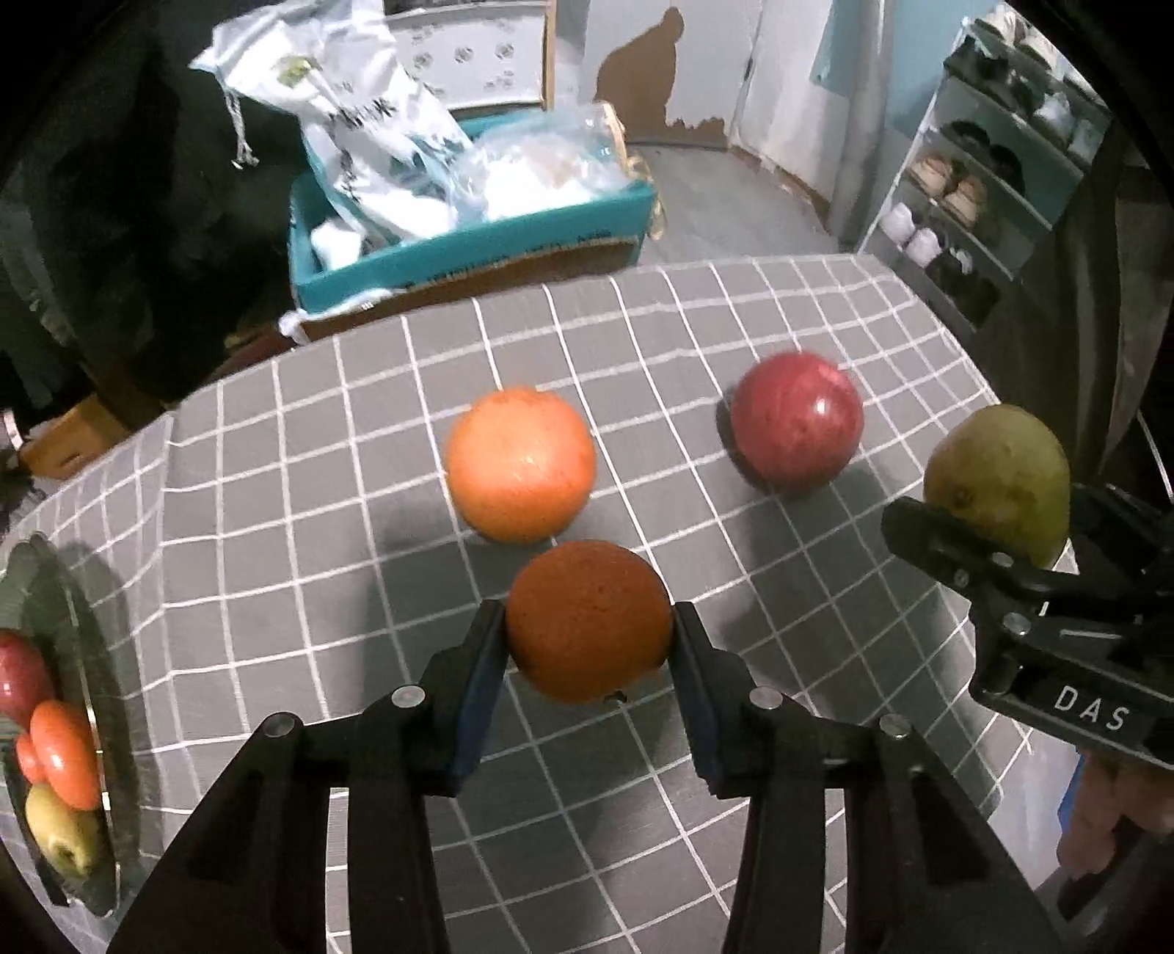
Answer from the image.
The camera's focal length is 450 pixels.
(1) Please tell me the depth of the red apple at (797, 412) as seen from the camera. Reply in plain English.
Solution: The camera is 18.7 cm from the red apple at (797, 412).
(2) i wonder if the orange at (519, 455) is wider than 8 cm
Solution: no
